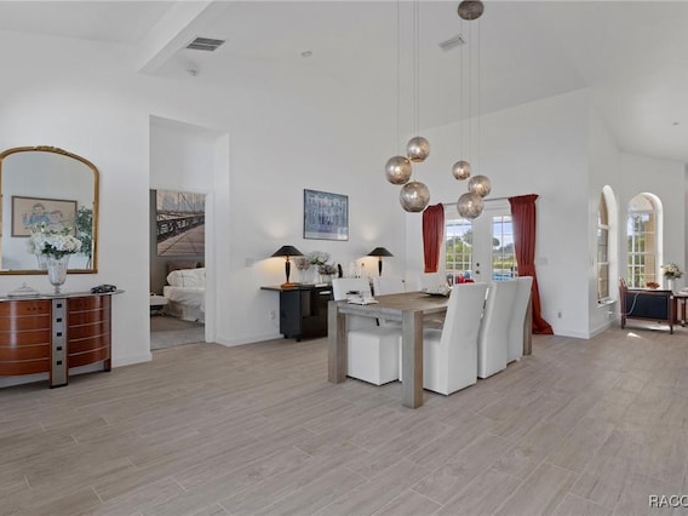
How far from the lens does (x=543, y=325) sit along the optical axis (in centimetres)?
613

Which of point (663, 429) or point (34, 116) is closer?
point (663, 429)

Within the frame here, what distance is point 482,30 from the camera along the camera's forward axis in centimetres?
441

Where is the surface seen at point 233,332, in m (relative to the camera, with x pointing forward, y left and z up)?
(5.65, 1.54, -1.04)

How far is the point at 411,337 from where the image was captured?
3.32 metres

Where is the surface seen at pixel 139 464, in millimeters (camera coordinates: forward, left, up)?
(2425, 1211, -1228)

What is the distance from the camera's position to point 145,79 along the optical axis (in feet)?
15.7

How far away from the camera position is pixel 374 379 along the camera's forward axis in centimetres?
380

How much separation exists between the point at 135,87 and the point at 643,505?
225 inches

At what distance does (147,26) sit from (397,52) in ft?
9.30

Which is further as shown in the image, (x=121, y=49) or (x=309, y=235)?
(x=309, y=235)

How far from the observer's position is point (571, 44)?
4.52 metres

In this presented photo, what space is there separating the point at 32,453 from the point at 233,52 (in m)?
4.55

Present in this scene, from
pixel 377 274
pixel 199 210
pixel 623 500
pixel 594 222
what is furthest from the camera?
pixel 199 210

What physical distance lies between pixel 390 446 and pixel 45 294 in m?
3.52

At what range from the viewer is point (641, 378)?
398 centimetres

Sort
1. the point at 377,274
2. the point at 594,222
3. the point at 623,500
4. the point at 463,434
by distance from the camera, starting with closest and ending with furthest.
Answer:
the point at 623,500 < the point at 463,434 < the point at 594,222 < the point at 377,274

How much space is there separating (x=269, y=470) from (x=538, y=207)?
18.6ft

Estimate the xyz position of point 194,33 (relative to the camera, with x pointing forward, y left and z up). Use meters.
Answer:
(3.71, 1.36, 2.05)

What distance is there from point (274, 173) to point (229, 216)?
1.02m

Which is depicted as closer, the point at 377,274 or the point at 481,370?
the point at 481,370

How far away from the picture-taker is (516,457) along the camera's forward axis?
2.45 m

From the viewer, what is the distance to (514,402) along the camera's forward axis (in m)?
3.35
